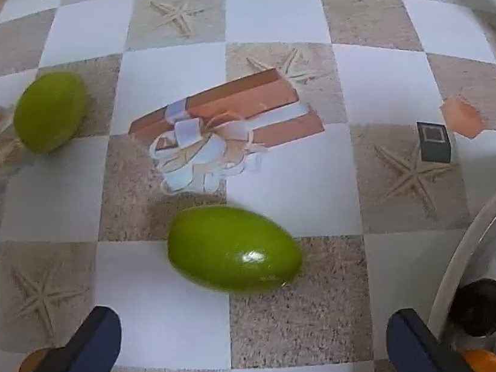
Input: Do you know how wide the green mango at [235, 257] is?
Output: 3.5 centimeters
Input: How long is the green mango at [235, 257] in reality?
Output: 5.7 centimeters
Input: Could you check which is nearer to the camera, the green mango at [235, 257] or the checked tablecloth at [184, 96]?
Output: The green mango
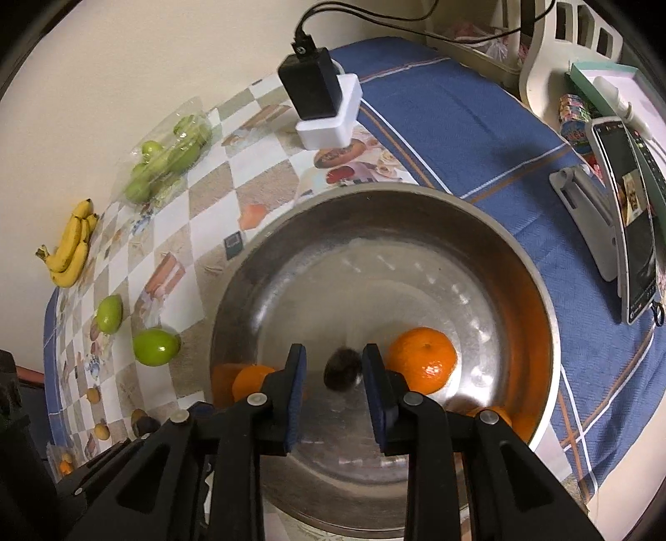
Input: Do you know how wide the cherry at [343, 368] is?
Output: 2.4 centimeters
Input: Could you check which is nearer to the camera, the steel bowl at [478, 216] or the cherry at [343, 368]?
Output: The steel bowl
